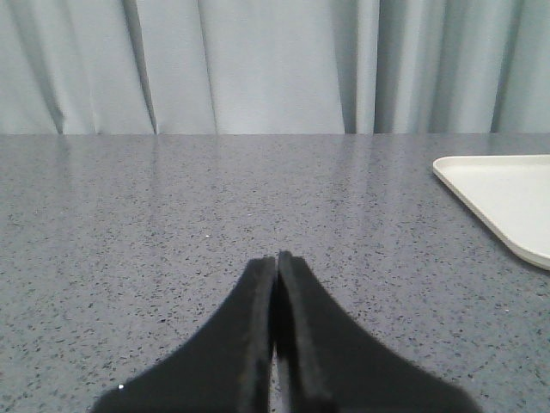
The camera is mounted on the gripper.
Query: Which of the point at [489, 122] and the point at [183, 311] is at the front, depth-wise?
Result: point at [183, 311]
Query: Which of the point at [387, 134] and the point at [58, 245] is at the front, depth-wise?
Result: point at [58, 245]
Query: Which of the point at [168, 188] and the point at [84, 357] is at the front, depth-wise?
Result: point at [84, 357]
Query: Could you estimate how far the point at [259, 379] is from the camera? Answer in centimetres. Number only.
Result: 7.0
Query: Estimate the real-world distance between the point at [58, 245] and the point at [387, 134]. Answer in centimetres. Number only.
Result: 45.2
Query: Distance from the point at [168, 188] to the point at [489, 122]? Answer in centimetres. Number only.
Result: 47.9
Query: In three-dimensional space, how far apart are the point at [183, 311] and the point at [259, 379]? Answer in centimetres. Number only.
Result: 18.1
